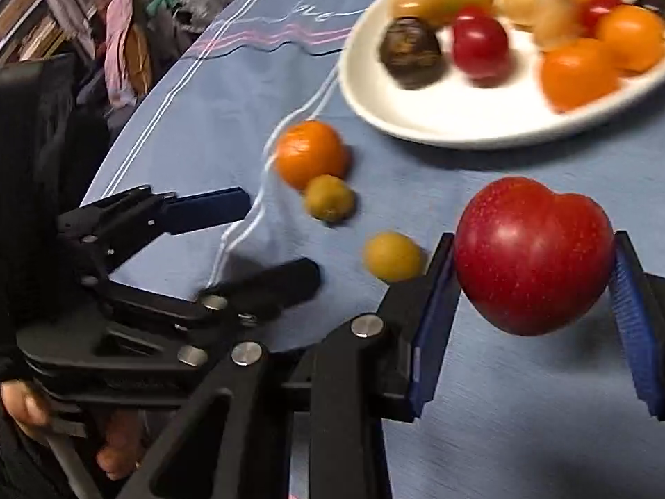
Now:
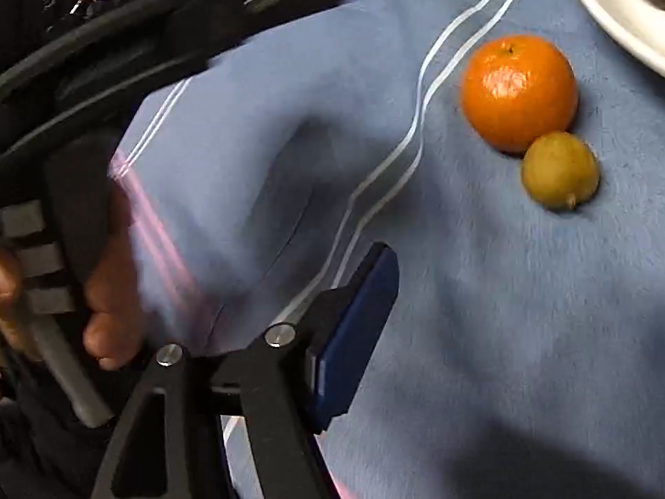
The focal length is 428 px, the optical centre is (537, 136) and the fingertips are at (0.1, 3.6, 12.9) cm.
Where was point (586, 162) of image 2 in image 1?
[338, 190]
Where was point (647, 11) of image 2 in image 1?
[395, 92]
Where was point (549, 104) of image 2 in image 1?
[319, 159]
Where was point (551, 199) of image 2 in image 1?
[320, 214]
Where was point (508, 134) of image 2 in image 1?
[296, 178]
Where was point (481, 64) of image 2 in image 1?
[284, 139]
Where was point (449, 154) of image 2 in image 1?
[276, 202]
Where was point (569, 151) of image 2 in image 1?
[326, 184]
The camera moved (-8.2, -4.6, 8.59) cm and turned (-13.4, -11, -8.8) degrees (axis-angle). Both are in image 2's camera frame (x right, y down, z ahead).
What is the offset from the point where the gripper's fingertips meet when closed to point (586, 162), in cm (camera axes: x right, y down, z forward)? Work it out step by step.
In image 1: (338, 190)
Lens distortion: too large to triangulate
Estimated depth ≈ 14.5 cm
Right of the camera = (x - centre x) * depth / focal length = (586 - 537) * 14.5 / 428 = 1.7 cm
Down from the camera = (y - centre y) * depth / focal length = (162 - 136) * 14.5 / 428 = 0.9 cm
Offset = (right, down, depth) - fingertips = (1.7, 0.9, 14.5) - (0.1, 3.6, 12.9) = (1.6, -2.7, 1.6) cm
If I closed now, would that point be between the fingertips? no
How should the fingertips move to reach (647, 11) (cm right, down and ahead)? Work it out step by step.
In image 1: (395, 92)
Lens distortion: too large to triangulate
Estimated depth ≈ 18.9 cm
Right of the camera ≈ 5.1 cm
Down from the camera ≈ -5.8 cm
Offset = (right, down, depth) - fingertips = (5.1, -5.8, 18.9) - (0.1, 3.6, 12.9) = (5.0, -9.4, 6.0) cm
If I closed now, would that point be between the fingertips? no
